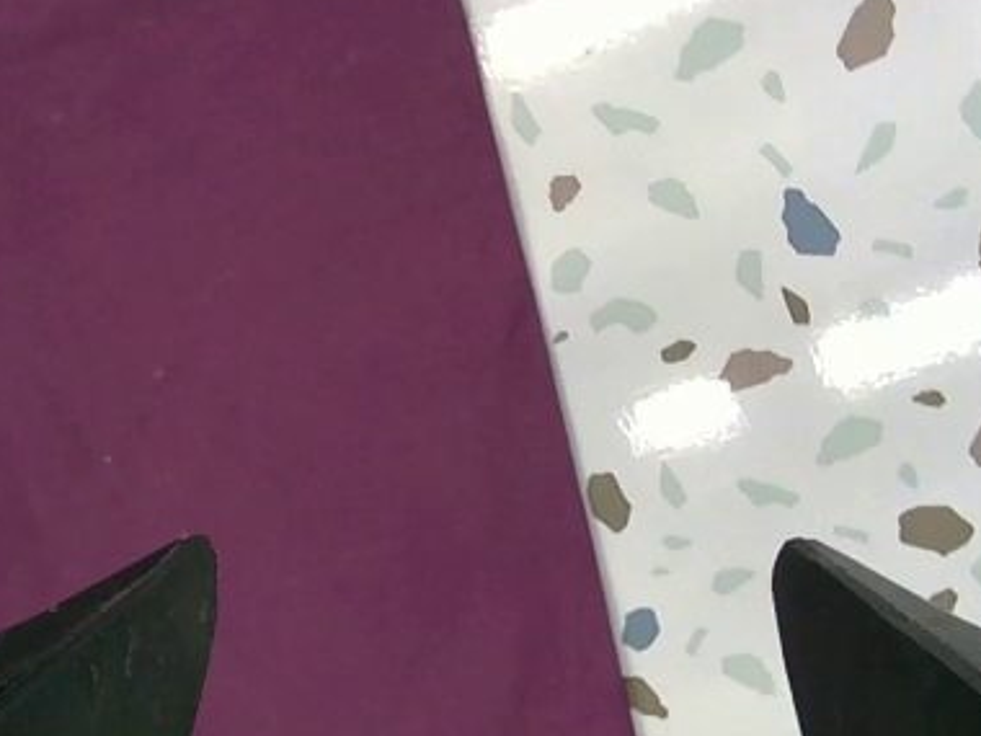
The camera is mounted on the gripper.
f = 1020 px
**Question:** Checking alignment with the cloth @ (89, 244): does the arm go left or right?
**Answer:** Left

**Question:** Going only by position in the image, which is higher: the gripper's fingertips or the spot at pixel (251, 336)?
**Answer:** The spot at pixel (251, 336)

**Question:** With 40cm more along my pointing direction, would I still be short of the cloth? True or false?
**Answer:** False

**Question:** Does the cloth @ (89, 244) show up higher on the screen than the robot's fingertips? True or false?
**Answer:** True

